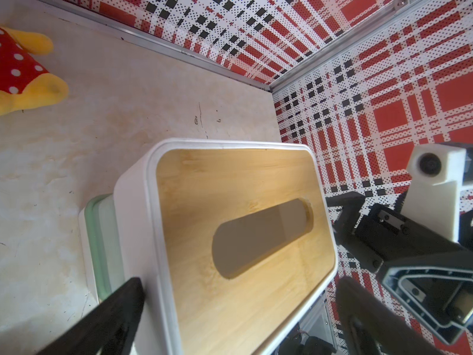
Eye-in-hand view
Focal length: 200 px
What's the remaining forward stroke to the yellow plush toy @ x=3, y=82? In centimeters, please. Just the number.
=> 20.5
Is the target, the yellow plush toy @ x=3, y=82, left or right of where the fingers are?
=> left
In the camera's picture, would you move the gripper up or down to point at the yellow plush toy @ x=3, y=82?
=> up
